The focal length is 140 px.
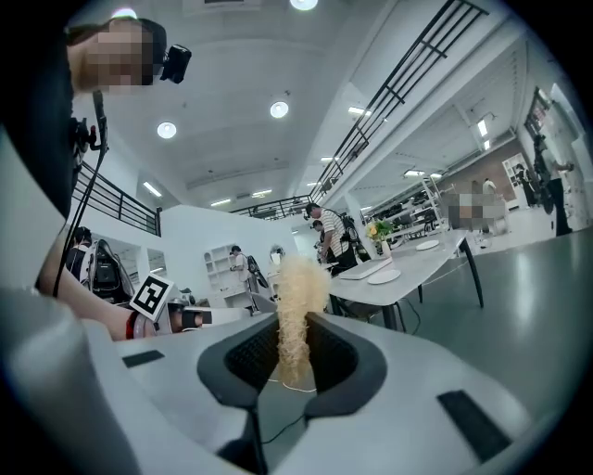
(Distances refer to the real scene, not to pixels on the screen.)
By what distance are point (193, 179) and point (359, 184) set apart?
620.6 cm

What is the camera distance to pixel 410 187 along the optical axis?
2.376 meters

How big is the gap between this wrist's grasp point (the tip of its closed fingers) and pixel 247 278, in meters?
3.511

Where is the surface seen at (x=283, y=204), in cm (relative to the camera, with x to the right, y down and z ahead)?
(-50.3, -152.9, 578.0)

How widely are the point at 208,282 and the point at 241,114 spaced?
15.416ft

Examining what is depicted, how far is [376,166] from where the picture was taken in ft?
9.308

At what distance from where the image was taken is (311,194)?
19.694 feet

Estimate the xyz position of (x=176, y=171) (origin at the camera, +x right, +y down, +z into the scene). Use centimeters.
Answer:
(-454.1, -265.5, 405.4)

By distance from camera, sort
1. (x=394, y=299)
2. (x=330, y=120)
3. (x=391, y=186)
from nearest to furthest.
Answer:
(x=394, y=299) → (x=330, y=120) → (x=391, y=186)

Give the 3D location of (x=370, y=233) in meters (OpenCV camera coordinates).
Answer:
(0.572, -0.058, 1.007)

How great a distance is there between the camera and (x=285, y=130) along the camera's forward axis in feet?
12.840

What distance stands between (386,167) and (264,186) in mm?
4900

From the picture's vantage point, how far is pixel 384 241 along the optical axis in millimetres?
984

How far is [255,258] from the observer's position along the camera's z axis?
3.716m

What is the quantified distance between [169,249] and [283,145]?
4.939m

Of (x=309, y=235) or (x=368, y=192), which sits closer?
(x=368, y=192)

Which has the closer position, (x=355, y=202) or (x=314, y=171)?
(x=355, y=202)

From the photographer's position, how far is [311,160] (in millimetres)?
5066

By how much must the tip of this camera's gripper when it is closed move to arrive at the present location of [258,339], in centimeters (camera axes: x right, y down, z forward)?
(-1.4, 0.4, -3.6)

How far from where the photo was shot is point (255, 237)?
3900 millimetres

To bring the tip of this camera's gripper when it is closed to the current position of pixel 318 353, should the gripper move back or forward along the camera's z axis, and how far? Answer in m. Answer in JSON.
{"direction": "back", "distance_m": 0.027}

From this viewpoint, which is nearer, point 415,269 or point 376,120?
point 415,269

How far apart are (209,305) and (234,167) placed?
497.6cm

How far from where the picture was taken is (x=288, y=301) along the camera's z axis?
102mm

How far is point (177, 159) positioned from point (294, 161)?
4462 millimetres

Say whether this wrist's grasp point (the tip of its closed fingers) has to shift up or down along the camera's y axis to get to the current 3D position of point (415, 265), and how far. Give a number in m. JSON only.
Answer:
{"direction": "down", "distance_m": 0.063}

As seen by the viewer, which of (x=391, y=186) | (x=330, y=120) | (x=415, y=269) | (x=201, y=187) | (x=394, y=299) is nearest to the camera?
(x=394, y=299)
